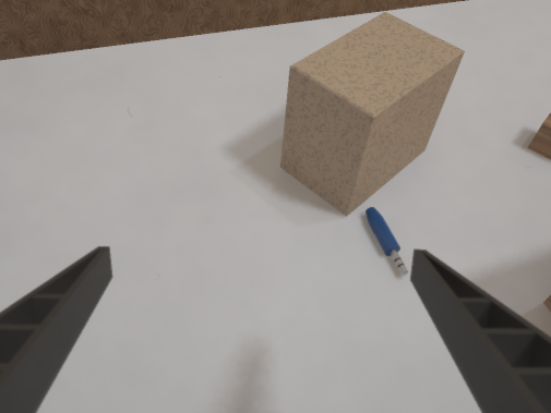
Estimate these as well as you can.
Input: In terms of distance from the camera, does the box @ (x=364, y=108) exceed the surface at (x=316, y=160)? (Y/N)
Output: N
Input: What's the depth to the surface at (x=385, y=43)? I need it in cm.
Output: 25.3 centimeters
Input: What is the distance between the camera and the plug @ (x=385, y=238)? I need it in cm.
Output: 25.4 centimeters
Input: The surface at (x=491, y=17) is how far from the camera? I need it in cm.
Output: 41.3 centimeters
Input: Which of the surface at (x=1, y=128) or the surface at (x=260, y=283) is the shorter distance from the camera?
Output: the surface at (x=260, y=283)
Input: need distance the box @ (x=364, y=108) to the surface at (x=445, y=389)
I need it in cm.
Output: 12.5 centimeters
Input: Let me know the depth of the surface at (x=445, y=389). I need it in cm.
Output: 21.5 centimeters
